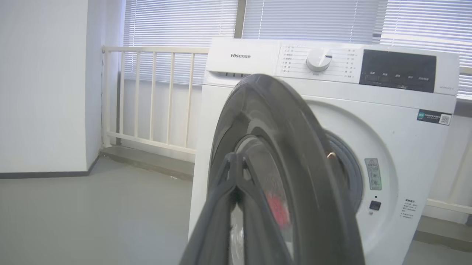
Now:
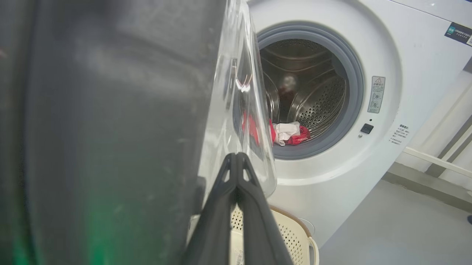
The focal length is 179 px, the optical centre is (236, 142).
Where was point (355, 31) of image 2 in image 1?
[338, 126]
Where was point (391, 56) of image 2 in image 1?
[375, 141]
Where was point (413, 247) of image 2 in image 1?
out of view
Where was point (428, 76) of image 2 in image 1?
[415, 154]
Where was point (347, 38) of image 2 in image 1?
[332, 131]
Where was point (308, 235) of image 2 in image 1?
out of view
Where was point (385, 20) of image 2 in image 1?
[360, 116]
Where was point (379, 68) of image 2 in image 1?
[368, 151]
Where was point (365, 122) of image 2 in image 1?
[372, 199]
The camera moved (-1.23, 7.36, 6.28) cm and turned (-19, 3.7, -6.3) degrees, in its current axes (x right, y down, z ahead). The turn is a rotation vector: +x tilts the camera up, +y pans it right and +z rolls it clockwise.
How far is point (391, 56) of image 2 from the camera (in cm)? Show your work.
In image 1: (375, 141)
Lens distortion: too large to triangulate
Depth ≈ 35.6 cm
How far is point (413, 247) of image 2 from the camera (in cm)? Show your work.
In image 1: out of view, so can't triangulate
Depth ≈ 77.1 cm
